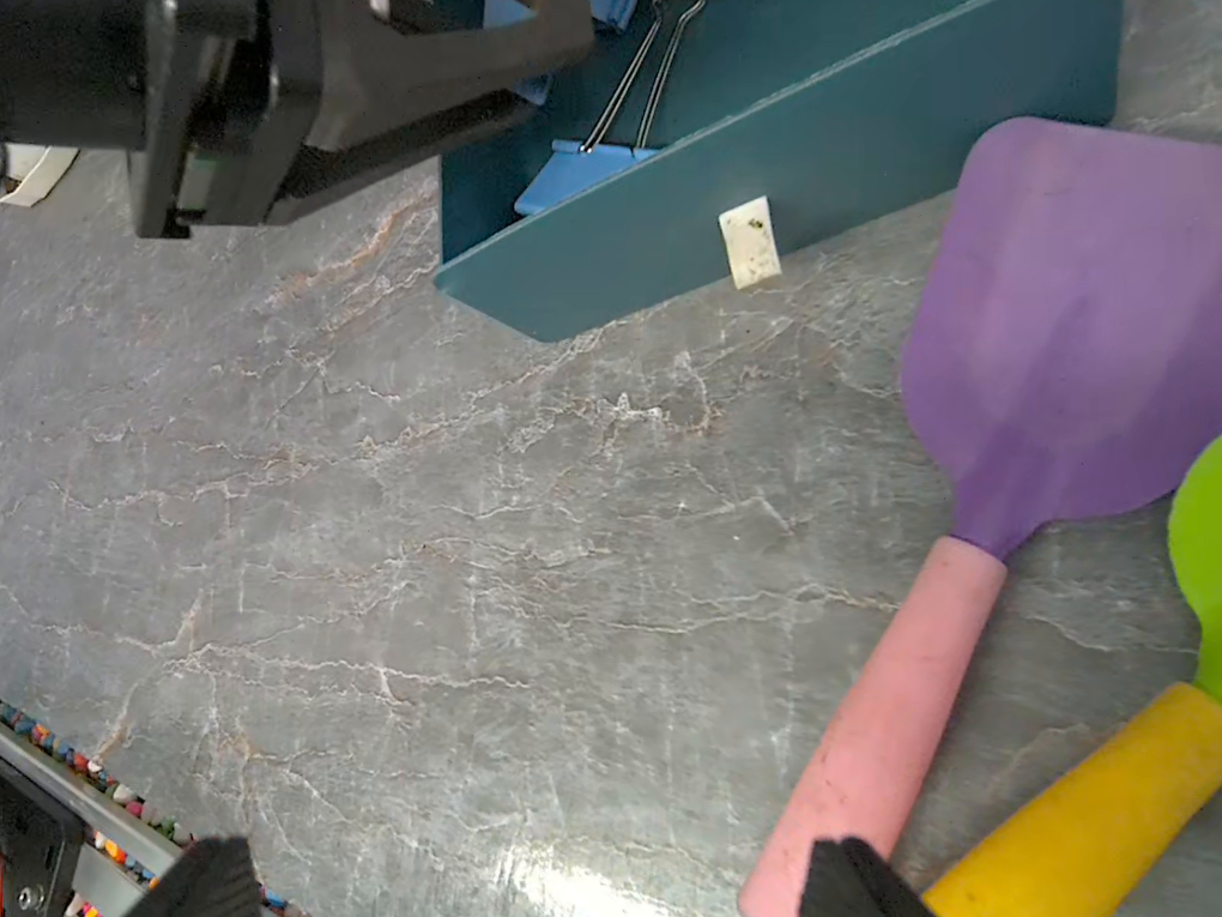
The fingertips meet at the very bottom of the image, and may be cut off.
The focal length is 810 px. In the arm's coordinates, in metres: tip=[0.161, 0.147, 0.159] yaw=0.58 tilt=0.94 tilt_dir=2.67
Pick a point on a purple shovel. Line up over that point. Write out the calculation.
Purple shovel: pixel (1106, 318)
Spot straight below the gripper: (814, 805)
Gap right in the picture ~ 0.076 m
Gap up in the picture ~ 0.103 m
Picture right, in the arm's axes = (cos(yaw), sin(yaw)) = (cos(0.58), sin(0.58)) = (0.836, 0.548)
Picture up, in the arm's axes = (-sin(yaw), cos(yaw)) = (-0.548, 0.836)
Move = gap right * picture right + gap up * picture up = 0.076 * (0.836, 0.548) + 0.103 * (-0.548, 0.836) = (0.007, 0.128) m
Goal = tip + move = (0.161, 0.147) + (0.007, 0.128) = (0.168, 0.275) m
Length of the move = sqrt(0.007**2 + 0.128**2) = 0.128 m
Lined up before moving (within 0.02 m)? 0.128 >= 0.02, so no
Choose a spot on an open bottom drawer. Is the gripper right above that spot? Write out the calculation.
Open bottom drawer: pixel (859, 108)
Spot straight below the gripper: (814, 805)
Gap right in the picture ~ 0.035 m
Gap up in the picture ~ 0.149 m
Picture right, in the arm's axes = (cos(yaw), sin(yaw)) = (cos(0.58), sin(0.58)) = (0.836, 0.548)
Picture up, in the arm's axes = (-sin(yaw), cos(yaw)) = (-0.548, 0.836)
Move = gap right * picture right + gap up * picture up = 0.035 * (0.836, 0.548) + 0.149 * (-0.548, 0.836) = (-0.052, 0.144) m
Goal = tip + move = (0.161, 0.147) + (-0.052, 0.144) = (0.109, 0.291) m
Length of the move = sqrt((-0.052)**2 + 0.144**2) = 0.153 m
Lined up (within 0.02 m)? 0.153 >= 0.02, so no
